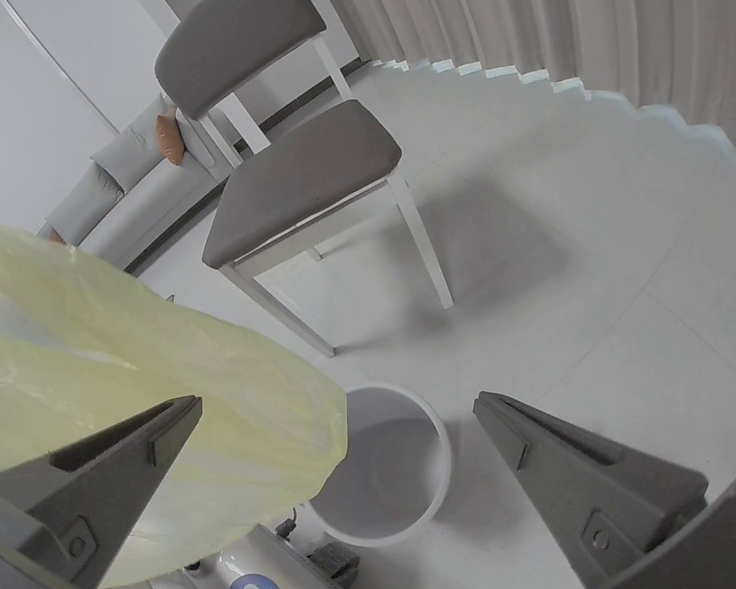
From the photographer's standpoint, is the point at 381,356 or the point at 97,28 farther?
the point at 97,28

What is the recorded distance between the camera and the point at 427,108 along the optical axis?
51.06 inches

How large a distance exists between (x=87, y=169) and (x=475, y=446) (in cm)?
290.6

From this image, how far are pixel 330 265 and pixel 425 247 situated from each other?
1.596 feet

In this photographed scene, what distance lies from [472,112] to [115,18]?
2442mm

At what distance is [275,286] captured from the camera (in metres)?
1.047

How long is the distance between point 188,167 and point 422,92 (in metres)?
1.431

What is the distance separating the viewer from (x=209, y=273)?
1.309 metres

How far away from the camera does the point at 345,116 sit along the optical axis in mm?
531

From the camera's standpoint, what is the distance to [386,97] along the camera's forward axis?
157.8 centimetres

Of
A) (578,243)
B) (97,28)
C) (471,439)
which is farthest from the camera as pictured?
(97,28)

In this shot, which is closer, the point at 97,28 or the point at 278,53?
the point at 278,53

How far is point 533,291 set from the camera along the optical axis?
0.649 meters

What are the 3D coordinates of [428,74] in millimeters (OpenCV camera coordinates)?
(417, -1355, 1547)

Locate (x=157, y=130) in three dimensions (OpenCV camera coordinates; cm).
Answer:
(-115.2, -87.5, 122.3)

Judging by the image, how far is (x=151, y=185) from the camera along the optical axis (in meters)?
1.455

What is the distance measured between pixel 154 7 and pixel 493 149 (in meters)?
1.793

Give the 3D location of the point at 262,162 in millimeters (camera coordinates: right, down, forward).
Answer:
(-230, -287, 580)

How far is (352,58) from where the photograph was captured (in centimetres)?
209.1

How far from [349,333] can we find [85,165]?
253.2cm

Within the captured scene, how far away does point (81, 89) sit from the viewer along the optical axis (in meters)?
1.227

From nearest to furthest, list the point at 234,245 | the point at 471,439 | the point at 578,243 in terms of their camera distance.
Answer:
1. the point at 234,245
2. the point at 471,439
3. the point at 578,243

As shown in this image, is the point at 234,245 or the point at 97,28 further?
the point at 97,28
